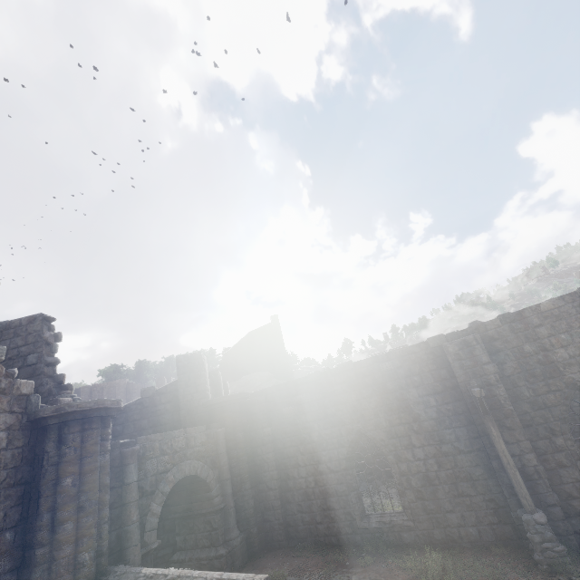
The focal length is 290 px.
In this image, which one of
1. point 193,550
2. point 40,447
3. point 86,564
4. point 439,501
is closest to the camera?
point 86,564

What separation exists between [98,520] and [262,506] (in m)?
7.39

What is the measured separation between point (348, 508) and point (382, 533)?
140 cm

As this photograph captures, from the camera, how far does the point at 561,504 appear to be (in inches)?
351

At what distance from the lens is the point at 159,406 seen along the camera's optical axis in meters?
14.4

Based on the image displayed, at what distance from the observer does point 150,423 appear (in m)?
14.0

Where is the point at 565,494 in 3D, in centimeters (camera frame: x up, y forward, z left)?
(-630, 894, -850)

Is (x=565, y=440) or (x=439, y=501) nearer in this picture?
(x=565, y=440)

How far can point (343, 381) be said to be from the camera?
12.9 metres

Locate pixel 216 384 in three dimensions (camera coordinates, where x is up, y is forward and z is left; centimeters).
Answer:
(-633, 1938, 493)

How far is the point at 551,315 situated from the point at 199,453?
46.0 feet

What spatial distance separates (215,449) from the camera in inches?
486

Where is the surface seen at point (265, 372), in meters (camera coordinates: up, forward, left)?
(-12.11, 42.34, 3.51)

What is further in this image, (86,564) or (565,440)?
(565,440)

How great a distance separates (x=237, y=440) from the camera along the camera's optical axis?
1330cm

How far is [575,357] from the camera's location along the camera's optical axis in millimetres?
9617

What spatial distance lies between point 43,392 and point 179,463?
5.25 meters

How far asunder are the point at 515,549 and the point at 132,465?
1208cm

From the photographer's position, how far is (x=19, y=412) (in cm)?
743

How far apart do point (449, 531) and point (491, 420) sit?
166 inches

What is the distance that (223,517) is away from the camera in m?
11.5

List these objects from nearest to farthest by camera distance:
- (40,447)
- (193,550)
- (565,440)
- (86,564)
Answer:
(86,564) → (40,447) → (565,440) → (193,550)
